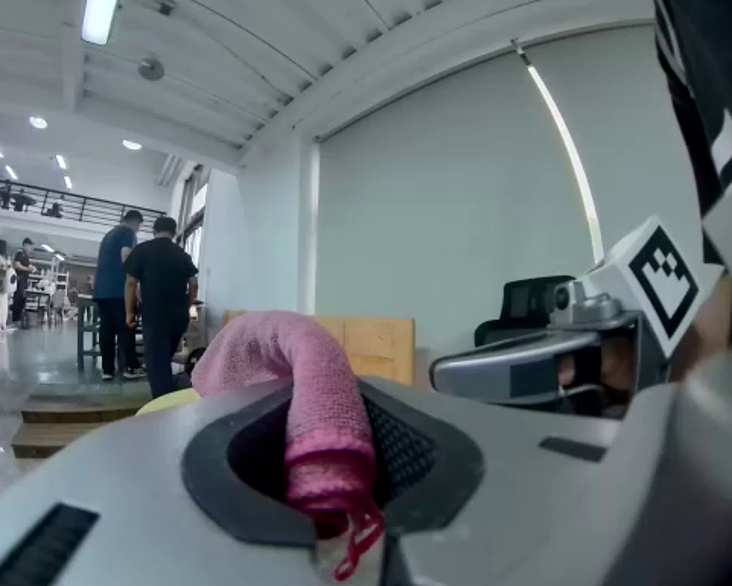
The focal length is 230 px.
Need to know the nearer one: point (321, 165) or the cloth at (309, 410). cloth at (309, 410)
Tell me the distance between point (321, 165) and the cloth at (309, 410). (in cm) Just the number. 211
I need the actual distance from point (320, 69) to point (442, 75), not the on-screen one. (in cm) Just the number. 98
